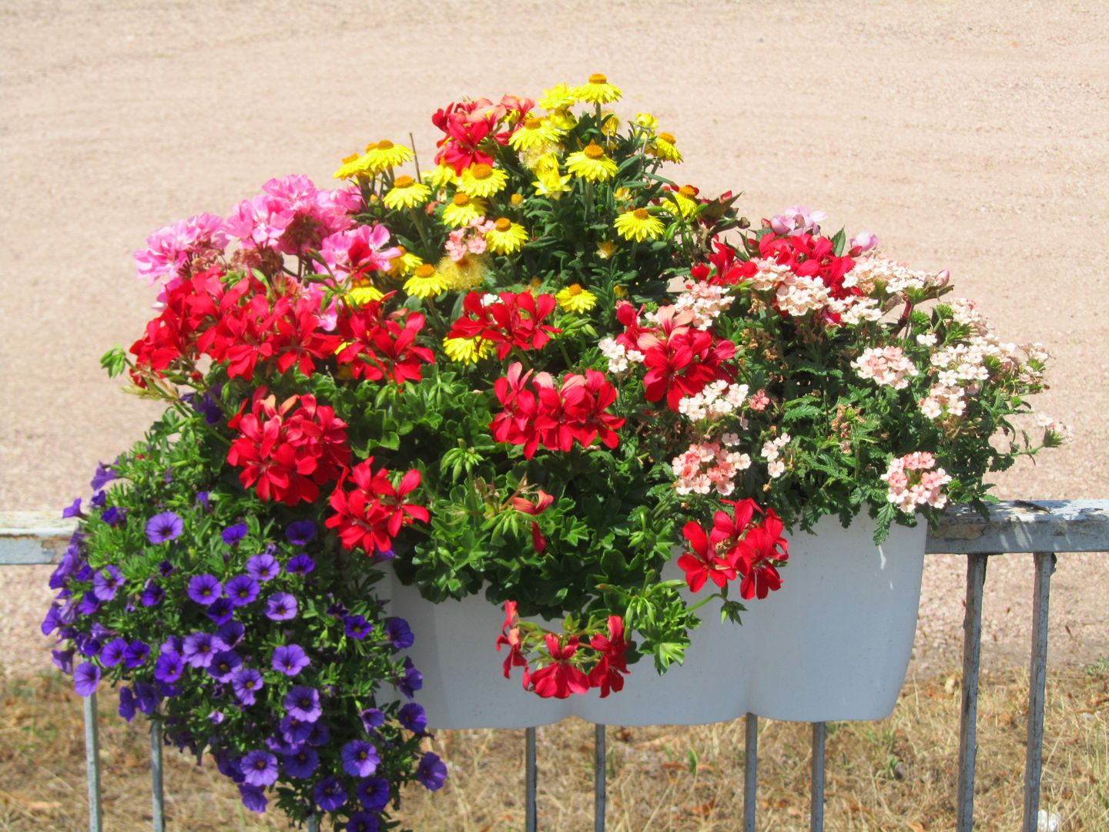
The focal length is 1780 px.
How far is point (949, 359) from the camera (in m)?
1.49
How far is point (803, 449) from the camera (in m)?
1.47
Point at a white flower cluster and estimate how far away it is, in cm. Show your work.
Position in the image: (713, 402)
Endpoints: (679, 411), (746, 390)
Size in the image = √((746 − 679)² + (411 − 390)²) = 70 px
Real size ≈ 5.6 cm
Distance = focal length × real size ÷ size in the image = 1780 × 5.6 ÷ 70 = 142.4 cm
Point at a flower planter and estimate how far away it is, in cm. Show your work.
Position in the image: (723, 663)
Endpoints: (421, 690), (914, 619)
Size in the image = √((914 − 421)² + (690 − 619)²) = 498 px
Real size ≈ 43.6 cm
Distance = focal length × real size ÷ size in the image = 1780 × 43.6 ÷ 498 = 155.8 cm
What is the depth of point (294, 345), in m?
1.41
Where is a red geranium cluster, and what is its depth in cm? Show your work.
Position in the image: (554, 410)
Endpoints: (497, 414), (624, 421)
Size in the image = √((624 − 497)² + (421 − 414)²) = 127 px
Real size ≈ 9.9 cm
Distance = focal length × real size ÷ size in the image = 1780 × 9.9 ÷ 127 = 138.8 cm
